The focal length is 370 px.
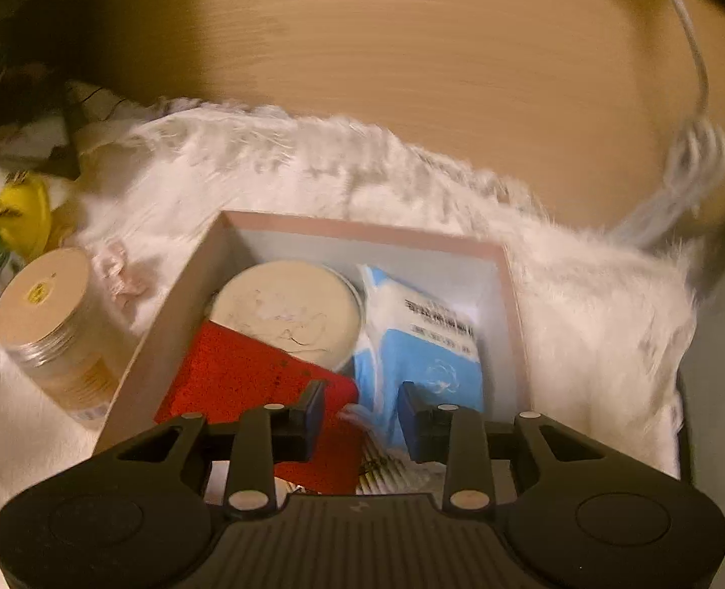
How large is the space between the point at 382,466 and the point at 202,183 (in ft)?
0.853

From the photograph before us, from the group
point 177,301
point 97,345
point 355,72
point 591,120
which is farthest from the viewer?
point 355,72

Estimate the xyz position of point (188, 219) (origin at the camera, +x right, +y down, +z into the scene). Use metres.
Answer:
(-0.150, -0.065, 0.300)

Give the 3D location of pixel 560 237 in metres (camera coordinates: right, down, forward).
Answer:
(0.155, -0.045, 0.268)

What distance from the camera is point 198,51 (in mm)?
285

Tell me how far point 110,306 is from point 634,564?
0.219 m

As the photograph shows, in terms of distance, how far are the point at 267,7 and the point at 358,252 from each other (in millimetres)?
226

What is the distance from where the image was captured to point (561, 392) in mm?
222

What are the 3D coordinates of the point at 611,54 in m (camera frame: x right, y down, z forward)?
(0.175, -0.169, 0.182)

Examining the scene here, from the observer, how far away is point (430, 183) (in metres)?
0.272

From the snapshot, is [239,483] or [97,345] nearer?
[239,483]

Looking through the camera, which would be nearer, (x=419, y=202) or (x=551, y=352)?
(x=551, y=352)

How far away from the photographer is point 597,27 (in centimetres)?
17.3

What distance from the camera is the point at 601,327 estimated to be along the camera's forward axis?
9.48 inches

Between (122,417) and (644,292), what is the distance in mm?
333

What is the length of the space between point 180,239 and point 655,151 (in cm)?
40.0

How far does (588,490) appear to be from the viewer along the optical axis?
5.3cm

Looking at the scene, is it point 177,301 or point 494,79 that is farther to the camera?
point 494,79

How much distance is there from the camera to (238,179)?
294mm

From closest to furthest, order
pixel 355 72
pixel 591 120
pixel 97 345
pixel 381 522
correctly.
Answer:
1. pixel 381 522
2. pixel 97 345
3. pixel 591 120
4. pixel 355 72

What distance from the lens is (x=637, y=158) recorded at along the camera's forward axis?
0.734 feet

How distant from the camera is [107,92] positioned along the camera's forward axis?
32.2cm

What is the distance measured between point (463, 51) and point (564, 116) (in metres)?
0.088
